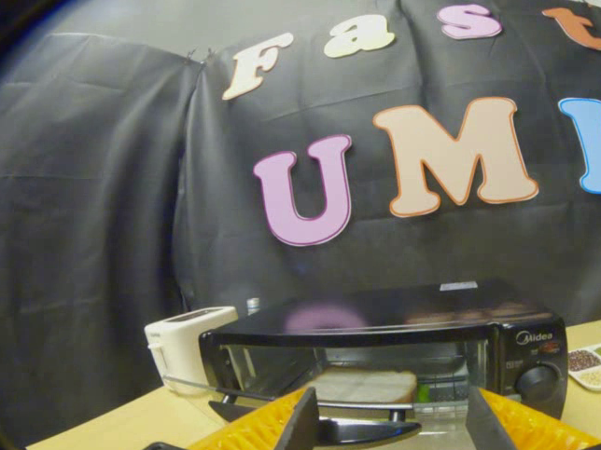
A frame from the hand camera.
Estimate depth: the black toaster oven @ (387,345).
about 21.7 cm
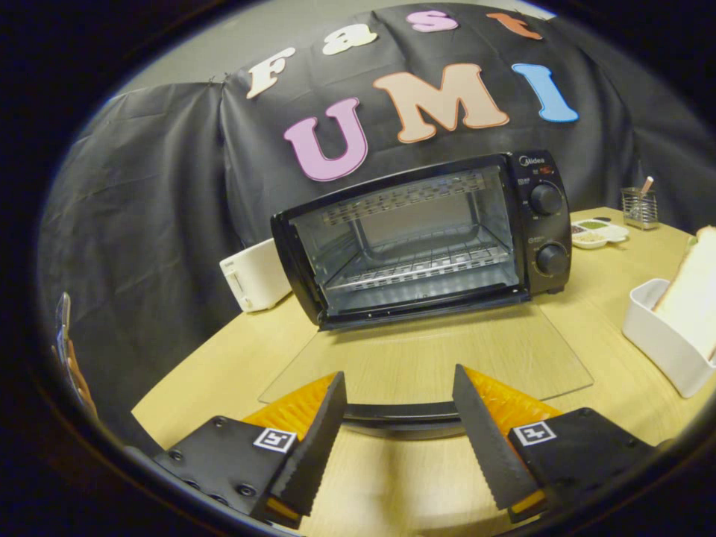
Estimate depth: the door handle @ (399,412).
about 13.9 cm
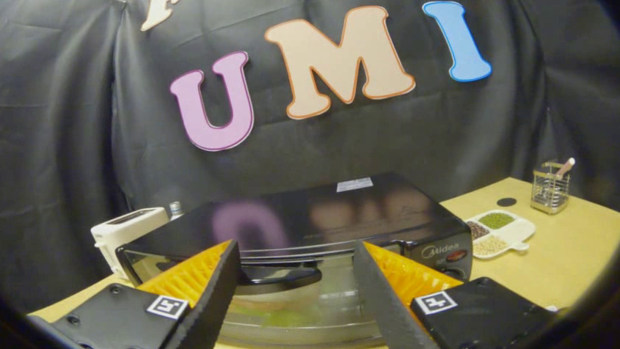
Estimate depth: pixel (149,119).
about 69.5 cm
